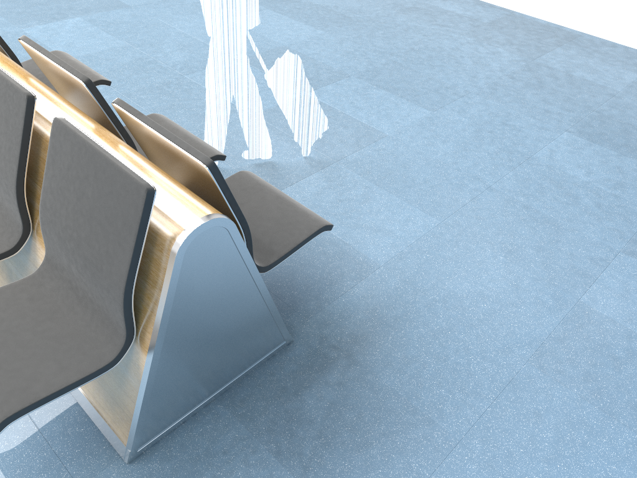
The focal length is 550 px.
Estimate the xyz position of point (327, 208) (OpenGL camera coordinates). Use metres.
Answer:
(0.05, 0.16, -2.85)

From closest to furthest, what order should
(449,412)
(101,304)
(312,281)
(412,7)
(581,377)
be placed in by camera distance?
(101,304), (449,412), (581,377), (312,281), (412,7)

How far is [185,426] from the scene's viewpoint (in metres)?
1.86

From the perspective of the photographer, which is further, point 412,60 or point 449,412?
point 412,60

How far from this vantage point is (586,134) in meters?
3.68

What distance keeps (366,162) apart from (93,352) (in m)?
2.02

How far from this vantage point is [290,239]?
203 centimetres

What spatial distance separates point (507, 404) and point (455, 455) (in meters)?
0.31

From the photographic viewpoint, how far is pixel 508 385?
208 centimetres

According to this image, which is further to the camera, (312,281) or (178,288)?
(312,281)

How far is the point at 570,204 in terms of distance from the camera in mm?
3034

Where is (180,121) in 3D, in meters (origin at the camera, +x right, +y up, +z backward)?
(-0.86, 0.73, -3.44)

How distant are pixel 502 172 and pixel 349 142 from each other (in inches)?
36.5

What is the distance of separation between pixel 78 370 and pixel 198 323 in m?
0.35

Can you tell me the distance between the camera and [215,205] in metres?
1.73

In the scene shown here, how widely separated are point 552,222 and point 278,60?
5.42 feet

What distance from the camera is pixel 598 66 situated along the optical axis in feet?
15.2

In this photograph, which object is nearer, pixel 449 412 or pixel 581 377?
pixel 449 412

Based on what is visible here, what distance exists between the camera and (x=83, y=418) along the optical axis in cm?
186

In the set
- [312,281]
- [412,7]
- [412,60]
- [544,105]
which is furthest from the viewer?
[412,7]

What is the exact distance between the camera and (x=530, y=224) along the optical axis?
9.40 ft

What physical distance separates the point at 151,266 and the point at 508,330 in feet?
4.94

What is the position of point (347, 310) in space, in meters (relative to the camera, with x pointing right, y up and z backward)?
(0.12, -0.30, -2.32)
